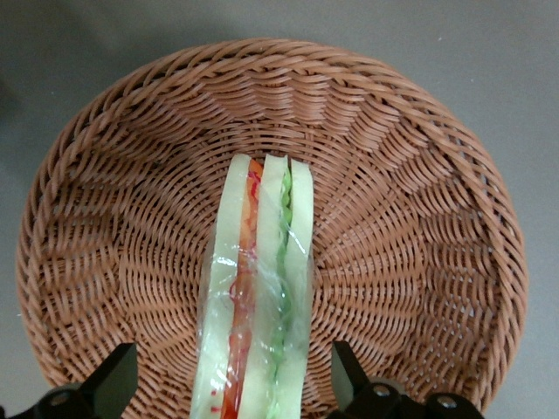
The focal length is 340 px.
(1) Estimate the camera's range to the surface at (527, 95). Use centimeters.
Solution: approx. 22 centimeters
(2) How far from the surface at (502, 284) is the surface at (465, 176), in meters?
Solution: approx. 0.06 meters
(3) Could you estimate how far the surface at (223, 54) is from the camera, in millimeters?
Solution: approx. 164 millimeters
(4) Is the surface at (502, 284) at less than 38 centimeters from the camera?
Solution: yes
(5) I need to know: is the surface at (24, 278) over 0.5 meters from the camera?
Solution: no
